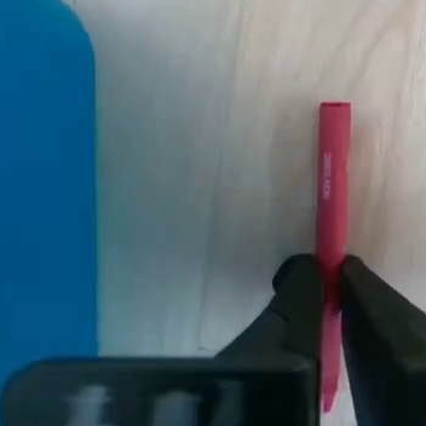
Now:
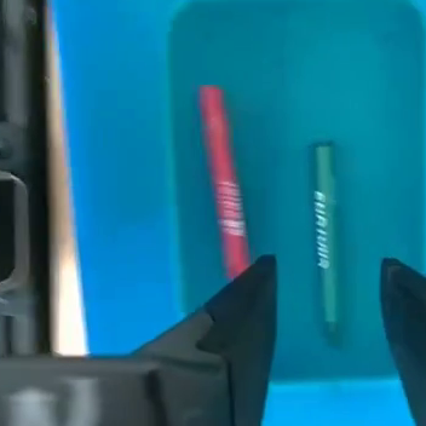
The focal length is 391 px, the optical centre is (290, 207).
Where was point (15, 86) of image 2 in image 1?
out of view
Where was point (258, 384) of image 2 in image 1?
on the gripper
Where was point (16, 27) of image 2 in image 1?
out of view
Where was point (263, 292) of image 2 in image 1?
on the gripper
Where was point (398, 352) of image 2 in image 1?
on the gripper
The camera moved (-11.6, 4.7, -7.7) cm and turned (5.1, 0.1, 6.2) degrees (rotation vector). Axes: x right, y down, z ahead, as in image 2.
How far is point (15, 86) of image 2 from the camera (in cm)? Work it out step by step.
Same point in image 1: out of view, so can't triangulate
Depth ≈ 15.6 cm
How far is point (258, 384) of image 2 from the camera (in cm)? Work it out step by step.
Same point in image 1: it moves with the camera, so can't triangulate
Depth ≈ 7.8 cm
